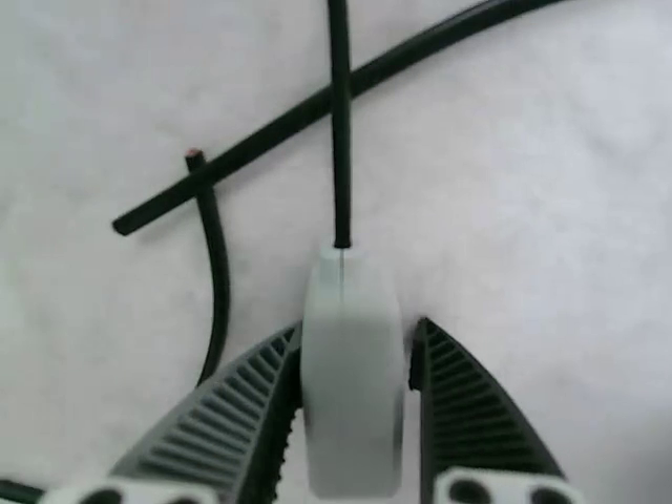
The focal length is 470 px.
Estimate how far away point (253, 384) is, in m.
0.102
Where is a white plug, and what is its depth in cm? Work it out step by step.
Position in the image: (353, 380)
Edge pixels: (301, 373), (404, 373)
Size in the image = 404 − 301 = 103 px
Real size ≈ 2.3 cm
Depth = focal length × real size / size in the image = 470 × 2.3 / 103 = 10.5 cm
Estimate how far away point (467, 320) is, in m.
0.120
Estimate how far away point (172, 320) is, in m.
0.121
